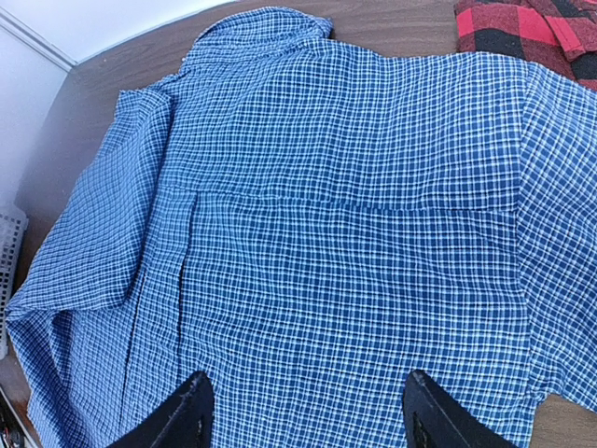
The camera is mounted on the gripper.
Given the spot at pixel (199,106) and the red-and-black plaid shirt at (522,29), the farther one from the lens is the spot at pixel (199,106).
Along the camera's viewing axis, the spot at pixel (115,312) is 27 centimetres out.
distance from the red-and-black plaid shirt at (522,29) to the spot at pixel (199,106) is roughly 29 centimetres
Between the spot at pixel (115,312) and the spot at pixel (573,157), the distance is 38 centimetres.
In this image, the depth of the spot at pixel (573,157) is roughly 13 centimetres.
